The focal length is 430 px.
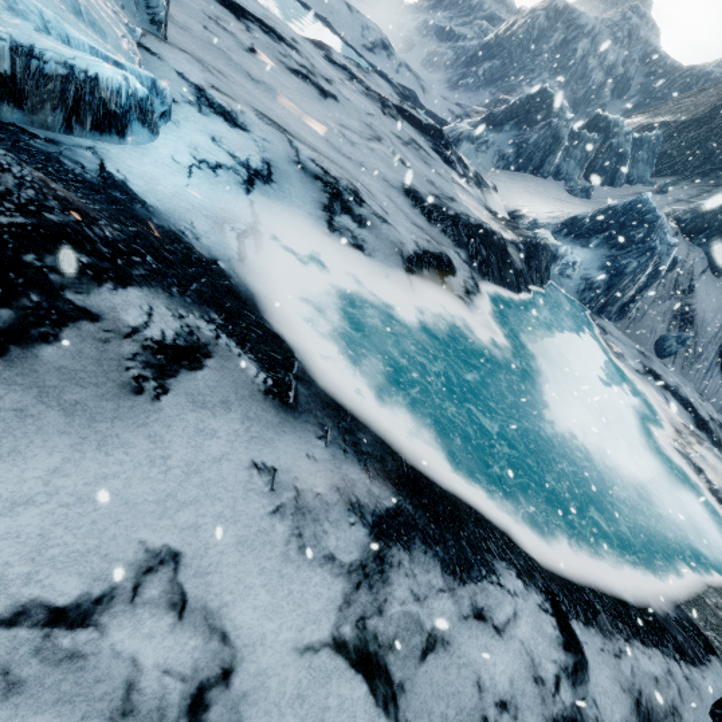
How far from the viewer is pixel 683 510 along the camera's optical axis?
1053cm

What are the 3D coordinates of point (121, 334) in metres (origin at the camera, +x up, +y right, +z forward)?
(0.19, -1.77, 3.31)

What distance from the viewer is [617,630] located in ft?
15.8

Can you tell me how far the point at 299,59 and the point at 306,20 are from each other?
81.7 feet

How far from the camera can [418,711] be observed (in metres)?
2.86

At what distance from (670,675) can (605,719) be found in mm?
1721

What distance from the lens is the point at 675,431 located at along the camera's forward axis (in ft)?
49.1

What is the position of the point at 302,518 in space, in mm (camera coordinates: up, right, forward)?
(-1212, -438, 3300)

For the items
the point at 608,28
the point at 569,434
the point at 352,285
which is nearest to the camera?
the point at 352,285

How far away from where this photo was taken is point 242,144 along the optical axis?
26.0 feet

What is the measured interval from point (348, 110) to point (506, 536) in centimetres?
1681

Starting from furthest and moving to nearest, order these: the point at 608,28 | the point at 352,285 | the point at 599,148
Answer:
the point at 608,28 → the point at 599,148 → the point at 352,285

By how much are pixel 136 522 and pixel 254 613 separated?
0.91 metres

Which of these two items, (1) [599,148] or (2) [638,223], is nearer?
(2) [638,223]

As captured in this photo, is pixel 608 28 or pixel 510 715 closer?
pixel 510 715

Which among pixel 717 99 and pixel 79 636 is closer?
pixel 79 636

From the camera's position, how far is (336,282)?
730cm

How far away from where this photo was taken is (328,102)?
51.2 ft

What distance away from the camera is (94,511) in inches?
101

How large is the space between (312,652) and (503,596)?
2.01m

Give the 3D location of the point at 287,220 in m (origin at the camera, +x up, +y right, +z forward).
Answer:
(2.42, -1.24, 7.59)

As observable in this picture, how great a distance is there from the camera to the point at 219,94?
8.59 m

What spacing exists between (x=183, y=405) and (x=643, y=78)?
3820 inches
